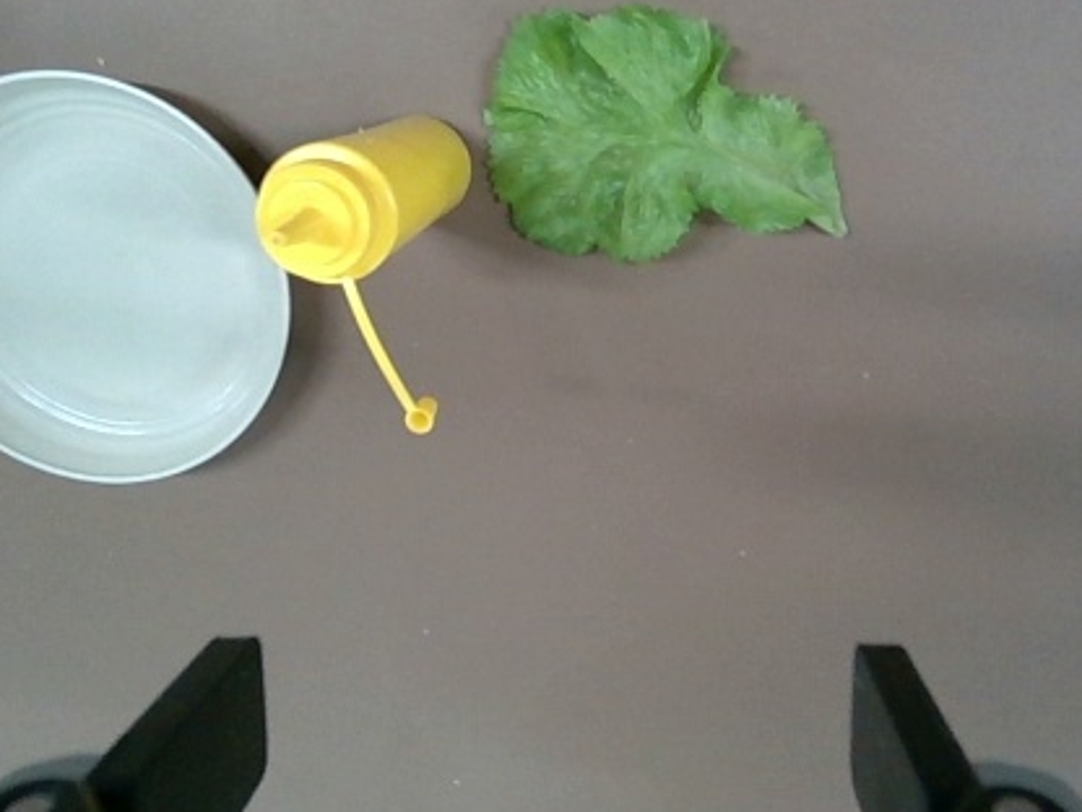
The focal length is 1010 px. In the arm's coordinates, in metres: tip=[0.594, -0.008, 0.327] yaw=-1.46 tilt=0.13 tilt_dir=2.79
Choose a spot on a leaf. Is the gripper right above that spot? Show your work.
Leaf: at (622, 139)
Where the gripper would land: (641, 274)
Error right in the picture: about -0.007 m
Error up in the picture: about 0.063 m
Picture right, in the arm's axes = (cos(yaw), sin(yaw)) = (cos(-1.46), sin(-1.46)) = (0.111, -0.994)
Picture up, in the arm's axes = (-sin(yaw), cos(yaw)) = (0.994, 0.111)
Move = error right * picture right + error up * picture up = -0.007 * (0.111, -0.994) + 0.063 * (0.994, 0.111) = (0.062, 0.014) m
Goal = tip + move = (0.594, -0.008) + (0.062, 0.014) = (0.656, 0.006) m
Distance to move = sqrt(0.062^2 + 0.014^2) = 0.064 m
Lined up (within 0.02 m)? 0.064 >= 0.02, so no
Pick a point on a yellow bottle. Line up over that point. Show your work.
Yellow bottle: at (347, 199)
Where the gripper would land: (641, 274)
Error right in the picture: about -0.087 m
Error up in the picture: about 0.055 m
Picture right, in the arm's axes = (cos(yaw), sin(yaw)) = (cos(-1.46), sin(-1.46)) = (0.111, -0.994)
Picture up, in the arm's axes = (-sin(yaw), cos(yaw)) = (0.994, 0.111)
Move = error right * picture right + error up * picture up = -0.087 * (0.111, -0.994) + 0.055 * (0.994, 0.111) = (0.045, 0.093) m
Goal = tip + move = (0.594, -0.008) + (0.045, 0.093) = (0.639, 0.085) m
Distance to move = sqrt(0.045^2 + 0.093^2) = 0.103 m
Already lined up (within 0.02 m)? 0.103 >= 0.02, so no
